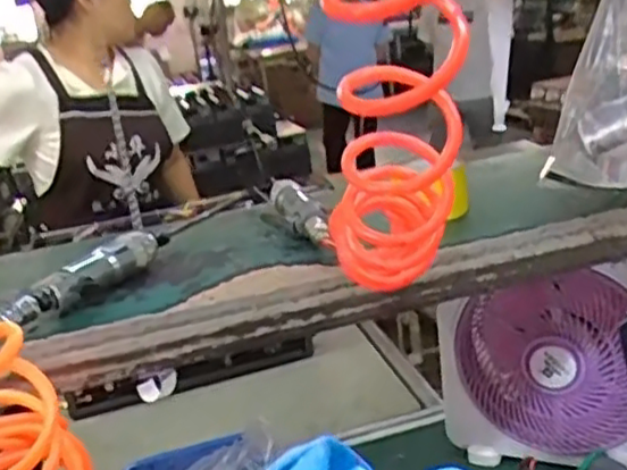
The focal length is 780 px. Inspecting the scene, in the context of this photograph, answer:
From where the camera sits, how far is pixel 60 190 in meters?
1.893

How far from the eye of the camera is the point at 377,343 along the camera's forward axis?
5.145 feet

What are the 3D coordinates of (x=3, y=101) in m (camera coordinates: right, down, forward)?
(-0.712, -0.307, 1.826)

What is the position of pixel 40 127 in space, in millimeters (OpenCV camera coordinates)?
(-627, -247, 1819)

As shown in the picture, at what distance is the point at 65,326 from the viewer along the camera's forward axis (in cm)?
75.9

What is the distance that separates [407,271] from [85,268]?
0.404 metres

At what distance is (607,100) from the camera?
0.809 meters

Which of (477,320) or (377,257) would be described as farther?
(477,320)

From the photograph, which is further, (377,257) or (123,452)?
(123,452)

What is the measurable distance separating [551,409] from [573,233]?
30.6cm

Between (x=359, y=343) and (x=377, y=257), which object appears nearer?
(x=377, y=257)

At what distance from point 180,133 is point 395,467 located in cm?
123.0

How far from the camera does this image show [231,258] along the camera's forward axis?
0.860 meters

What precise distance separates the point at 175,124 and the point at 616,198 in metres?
1.427

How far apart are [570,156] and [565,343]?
316 millimetres

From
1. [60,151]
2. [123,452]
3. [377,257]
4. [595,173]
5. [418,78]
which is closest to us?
[418,78]

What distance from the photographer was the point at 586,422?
40.13 inches

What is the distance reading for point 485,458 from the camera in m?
1.111

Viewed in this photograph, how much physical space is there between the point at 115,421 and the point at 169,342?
743mm

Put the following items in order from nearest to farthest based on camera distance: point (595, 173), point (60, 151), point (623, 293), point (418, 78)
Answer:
point (418, 78)
point (595, 173)
point (623, 293)
point (60, 151)

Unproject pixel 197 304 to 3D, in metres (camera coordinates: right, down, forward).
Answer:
(-0.111, 0.067, 0.753)

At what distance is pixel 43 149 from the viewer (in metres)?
1.837

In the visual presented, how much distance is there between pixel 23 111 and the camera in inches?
71.59
